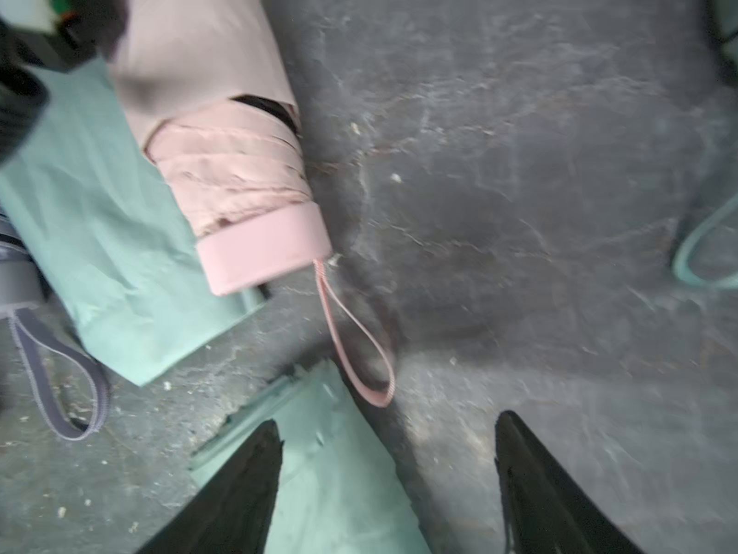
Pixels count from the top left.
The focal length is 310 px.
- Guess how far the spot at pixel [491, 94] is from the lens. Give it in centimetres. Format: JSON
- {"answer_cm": 13.9}
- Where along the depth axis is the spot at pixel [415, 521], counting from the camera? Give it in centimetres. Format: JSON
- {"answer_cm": 13.7}
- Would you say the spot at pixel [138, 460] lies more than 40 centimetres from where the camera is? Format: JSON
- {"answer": false}
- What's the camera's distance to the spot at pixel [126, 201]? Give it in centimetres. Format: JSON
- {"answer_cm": 15.1}
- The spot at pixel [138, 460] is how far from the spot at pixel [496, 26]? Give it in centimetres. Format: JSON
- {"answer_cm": 27.9}
